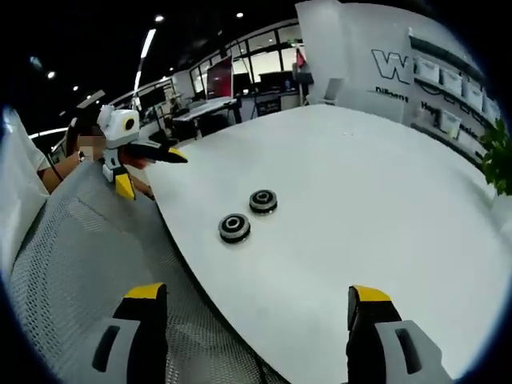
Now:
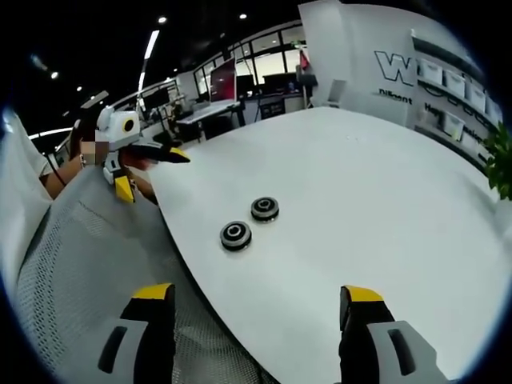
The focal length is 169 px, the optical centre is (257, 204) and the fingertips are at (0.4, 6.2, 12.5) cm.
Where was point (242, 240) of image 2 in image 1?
[240, 232]
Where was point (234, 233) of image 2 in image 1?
[233, 225]
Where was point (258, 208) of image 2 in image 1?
[256, 200]
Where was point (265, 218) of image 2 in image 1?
[263, 210]
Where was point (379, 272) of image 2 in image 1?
[382, 270]
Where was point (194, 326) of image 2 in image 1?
[193, 322]
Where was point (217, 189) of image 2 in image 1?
[214, 183]
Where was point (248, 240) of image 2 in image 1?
[247, 232]
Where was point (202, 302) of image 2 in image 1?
[201, 297]
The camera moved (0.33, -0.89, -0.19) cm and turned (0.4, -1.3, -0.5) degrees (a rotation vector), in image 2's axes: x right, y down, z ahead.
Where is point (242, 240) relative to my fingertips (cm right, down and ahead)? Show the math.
Match in image 1: (240, 232)
Lens distortion: small
Corrected for the turn = (240, 232) rotated by (-0.4, 1.3, 0.5) degrees = (244, 233)
Shift in y = 233 - 240 = -7 px, too small to triangulate
Estimated depth ≈ 21.8 cm
Right of the camera ≈ -2.1 cm
Down from the camera ≈ 4.6 cm
From the fingertips = (right, down, depth) - fingertips = (-2.1, 4.6, 21.8) - (0.4, 6.2, 12.5) = (-2.5, -1.6, 9.3) cm
Would the fingertips close on that exact spot? no
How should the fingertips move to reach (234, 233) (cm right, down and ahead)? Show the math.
Match in image 1: (233, 225)
Lens distortion: small
Corrected for the turn = (233, 225) rotated by (-0.4, 1.3, 0.5) degrees = (237, 226)
Shift in y = 226 - 233 = -7 px, too small to triangulate
Estimated depth ≈ 22.8 cm
Right of the camera = (x - centre x) · depth / focal length = (234 - 257) · 22.8 / 169 = -3.1 cm
Down from the camera = (y - centre y) · depth / focal length = (233 - 204) · 22.8 / 169 = 3.9 cm
From the fingertips = (right, down, depth) - fingertips = (-3.1, 3.9, 22.8) - (0.4, 6.2, 12.5) = (-3.5, -2.3, 10.3) cm
Would the fingertips close on that exact spot? no
